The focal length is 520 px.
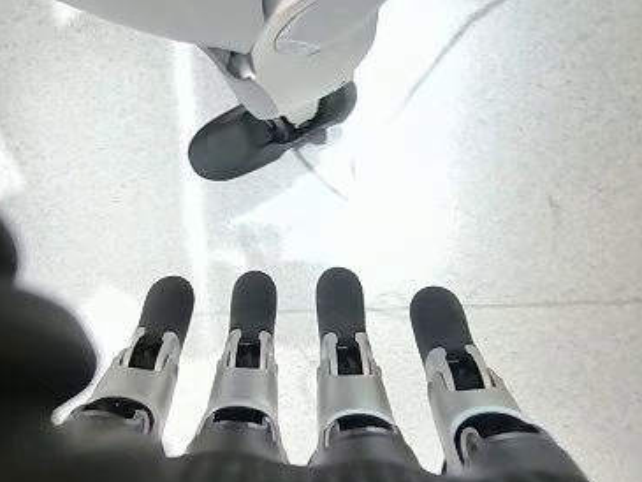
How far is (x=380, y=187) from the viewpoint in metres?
0.581

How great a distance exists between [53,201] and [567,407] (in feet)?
2.064

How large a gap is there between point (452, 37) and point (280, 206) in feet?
0.758

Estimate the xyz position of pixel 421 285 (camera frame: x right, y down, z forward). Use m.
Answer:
(0.109, 0.051, 0.600)

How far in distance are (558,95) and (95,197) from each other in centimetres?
48.9

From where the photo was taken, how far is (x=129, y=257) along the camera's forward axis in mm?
585

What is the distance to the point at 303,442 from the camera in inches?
24.41

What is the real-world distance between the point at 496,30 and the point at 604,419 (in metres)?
0.432

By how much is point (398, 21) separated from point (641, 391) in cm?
46.9

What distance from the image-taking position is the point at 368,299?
1.975 ft

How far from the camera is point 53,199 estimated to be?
22.57 inches

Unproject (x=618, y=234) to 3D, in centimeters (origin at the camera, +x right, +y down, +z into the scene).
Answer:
(29.9, -0.3, 58.5)

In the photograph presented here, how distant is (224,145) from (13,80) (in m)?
0.246

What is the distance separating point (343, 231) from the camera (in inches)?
23.11

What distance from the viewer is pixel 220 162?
21.94 inches

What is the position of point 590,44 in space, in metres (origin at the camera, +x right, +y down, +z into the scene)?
(0.248, -0.181, 0.554)

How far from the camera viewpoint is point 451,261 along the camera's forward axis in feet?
1.958

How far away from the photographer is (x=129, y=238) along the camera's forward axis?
582 mm
